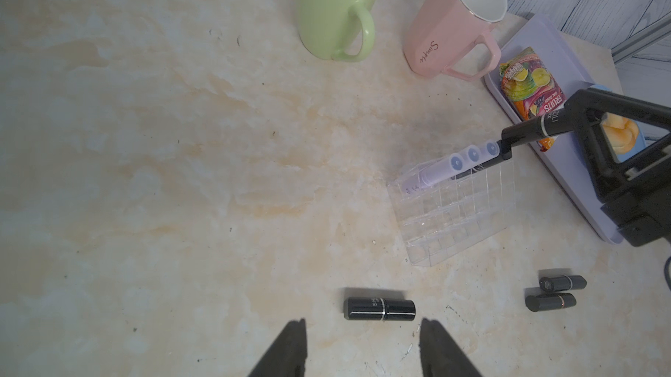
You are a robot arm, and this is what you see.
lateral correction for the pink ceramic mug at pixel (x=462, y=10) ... 10.9 cm right
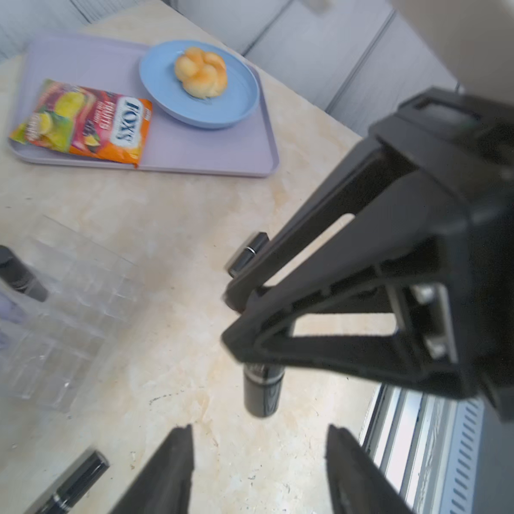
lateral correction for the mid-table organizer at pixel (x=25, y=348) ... 22.2 cm left
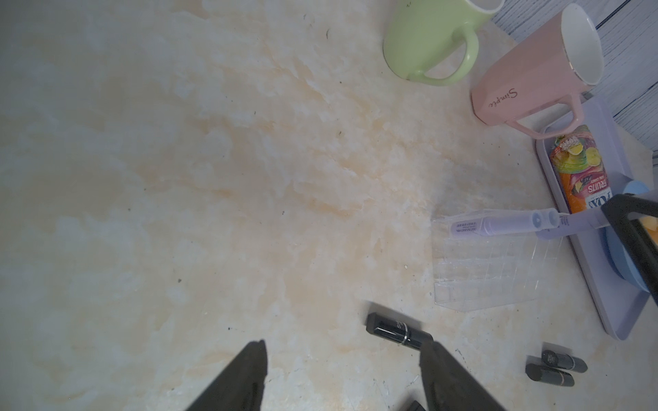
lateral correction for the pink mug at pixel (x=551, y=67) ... 21.8 cm right
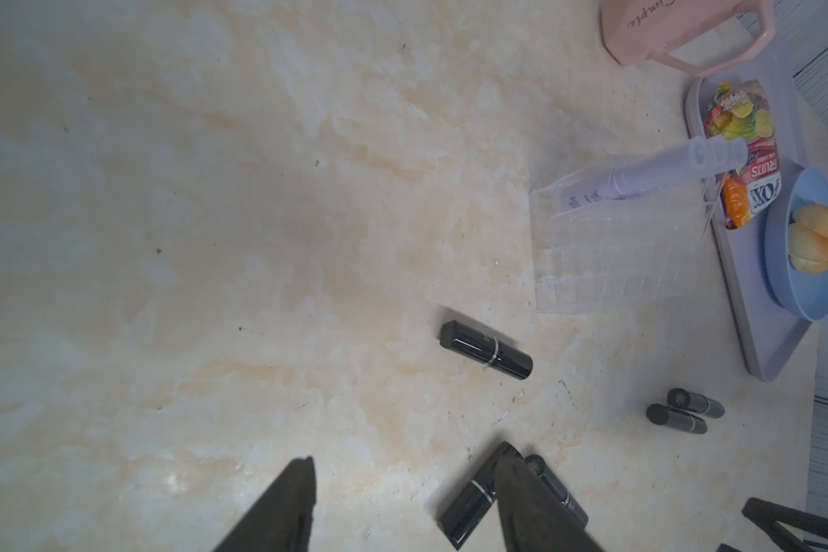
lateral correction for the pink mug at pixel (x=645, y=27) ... 20.6 cm right
